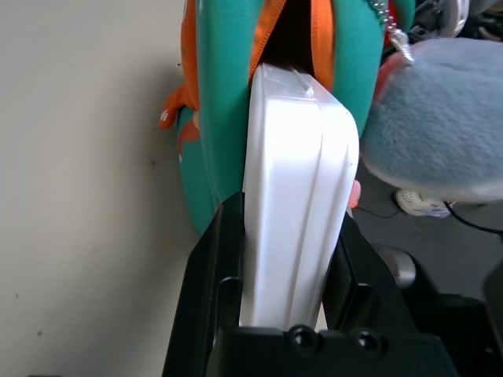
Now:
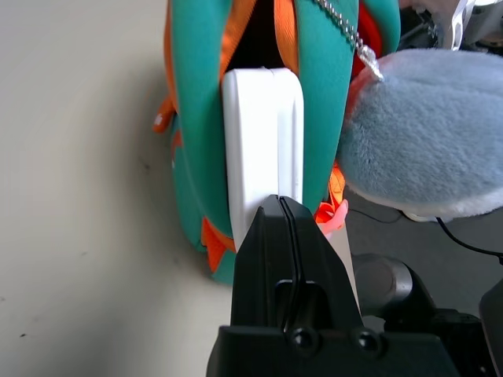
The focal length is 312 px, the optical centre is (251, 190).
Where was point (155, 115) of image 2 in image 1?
[161, 111]
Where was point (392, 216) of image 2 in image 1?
[390, 211]
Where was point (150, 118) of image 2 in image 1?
[156, 115]
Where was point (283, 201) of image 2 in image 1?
moved
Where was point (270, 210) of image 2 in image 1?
moved
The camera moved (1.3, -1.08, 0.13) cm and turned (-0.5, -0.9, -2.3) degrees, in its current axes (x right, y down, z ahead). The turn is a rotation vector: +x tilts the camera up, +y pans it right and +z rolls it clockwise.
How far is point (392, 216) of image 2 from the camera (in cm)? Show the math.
In image 1: (390, 211)
Lens distortion: small
Corrected for the turn = (390, 211) rotated by (0.5, 0.9, 2.3) degrees = (395, 214)
Disparity in x = 395 - 392 = 3 px, too small to triangulate
Depth by eye ~ 132.9 cm
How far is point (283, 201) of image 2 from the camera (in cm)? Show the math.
In image 1: it moved, so can't triangulate
Depth by eye ~ 12.1 cm
